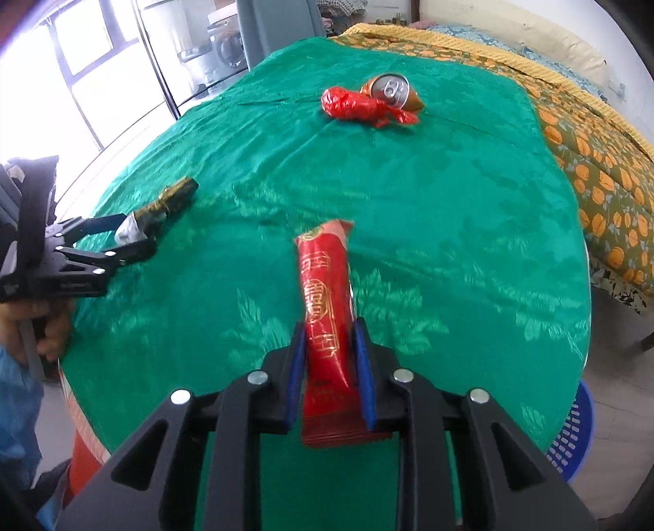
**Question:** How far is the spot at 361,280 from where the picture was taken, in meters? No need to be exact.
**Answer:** 0.15 meters

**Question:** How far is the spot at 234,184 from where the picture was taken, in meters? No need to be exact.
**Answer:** 0.22 meters

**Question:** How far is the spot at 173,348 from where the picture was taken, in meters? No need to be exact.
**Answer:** 0.14 meters

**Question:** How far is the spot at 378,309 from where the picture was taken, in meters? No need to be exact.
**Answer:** 0.14 meters

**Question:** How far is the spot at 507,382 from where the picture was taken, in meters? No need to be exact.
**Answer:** 0.10 meters

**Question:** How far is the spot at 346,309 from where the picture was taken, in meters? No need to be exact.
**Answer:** 0.11 meters

